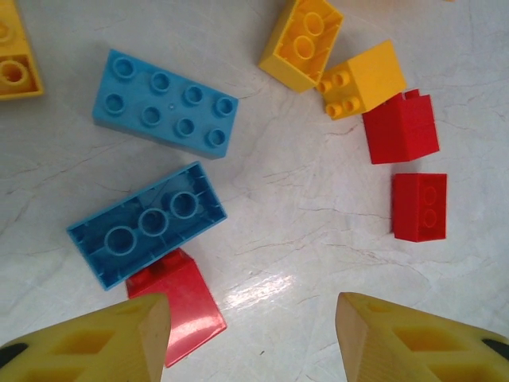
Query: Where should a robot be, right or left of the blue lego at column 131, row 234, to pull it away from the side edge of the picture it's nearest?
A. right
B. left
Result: A
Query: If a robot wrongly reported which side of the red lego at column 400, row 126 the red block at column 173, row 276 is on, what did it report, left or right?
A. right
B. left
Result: A
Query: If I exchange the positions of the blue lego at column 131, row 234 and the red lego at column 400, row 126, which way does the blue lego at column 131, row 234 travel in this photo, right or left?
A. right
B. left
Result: A
